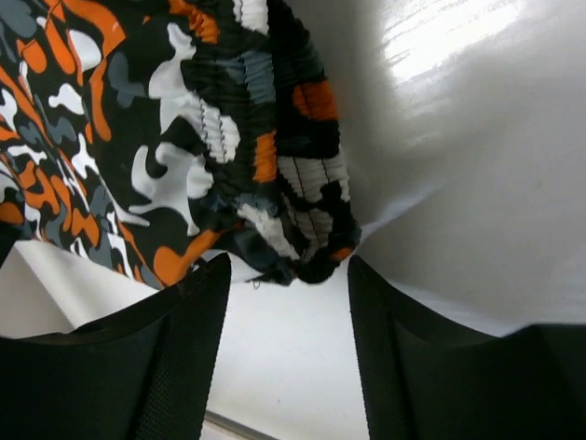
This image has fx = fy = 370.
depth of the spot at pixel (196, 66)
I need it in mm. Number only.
108
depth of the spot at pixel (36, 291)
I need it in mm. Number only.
656
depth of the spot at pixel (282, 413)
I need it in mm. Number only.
276
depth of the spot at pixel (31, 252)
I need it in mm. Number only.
588
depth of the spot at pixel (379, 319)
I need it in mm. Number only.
89
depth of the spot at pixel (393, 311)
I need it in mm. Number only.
86
